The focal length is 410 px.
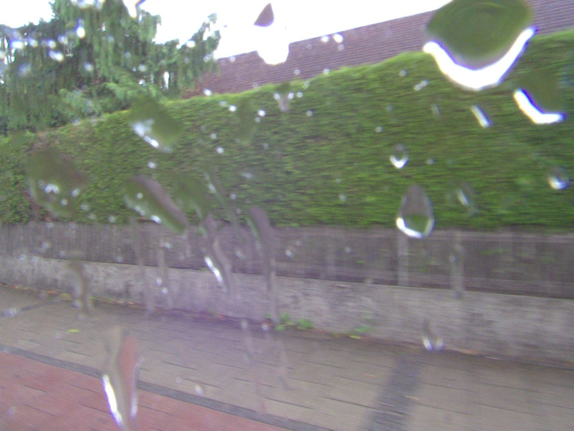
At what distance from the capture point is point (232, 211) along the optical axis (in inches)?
189

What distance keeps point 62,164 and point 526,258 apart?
20.0 feet

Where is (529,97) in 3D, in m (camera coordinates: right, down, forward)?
(1.96, -0.93, 3.61)

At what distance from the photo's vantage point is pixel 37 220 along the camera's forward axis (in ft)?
21.8

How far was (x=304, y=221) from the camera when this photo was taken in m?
4.44

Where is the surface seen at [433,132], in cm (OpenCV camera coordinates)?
(131, -72, 388)

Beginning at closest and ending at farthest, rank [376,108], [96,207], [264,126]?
[376,108] < [264,126] < [96,207]

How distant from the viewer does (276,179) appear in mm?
4527

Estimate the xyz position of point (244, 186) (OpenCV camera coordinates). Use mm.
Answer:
(-491, -312, 4687)

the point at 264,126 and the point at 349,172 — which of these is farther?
the point at 264,126

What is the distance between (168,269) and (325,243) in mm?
2144

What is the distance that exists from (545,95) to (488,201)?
0.91 m

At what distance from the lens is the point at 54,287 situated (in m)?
6.25

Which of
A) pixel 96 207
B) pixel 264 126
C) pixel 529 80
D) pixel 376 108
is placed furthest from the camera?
pixel 96 207

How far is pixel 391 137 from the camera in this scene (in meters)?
4.03

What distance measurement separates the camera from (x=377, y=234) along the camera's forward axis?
13.7 feet

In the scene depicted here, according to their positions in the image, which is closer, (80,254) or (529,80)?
(529,80)

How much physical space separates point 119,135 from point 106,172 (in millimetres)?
544

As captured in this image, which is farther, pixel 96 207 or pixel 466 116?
pixel 96 207

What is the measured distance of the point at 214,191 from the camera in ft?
15.9

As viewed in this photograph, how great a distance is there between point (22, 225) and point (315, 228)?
17.5 feet

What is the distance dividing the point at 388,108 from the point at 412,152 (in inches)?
18.4

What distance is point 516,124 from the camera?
365 centimetres
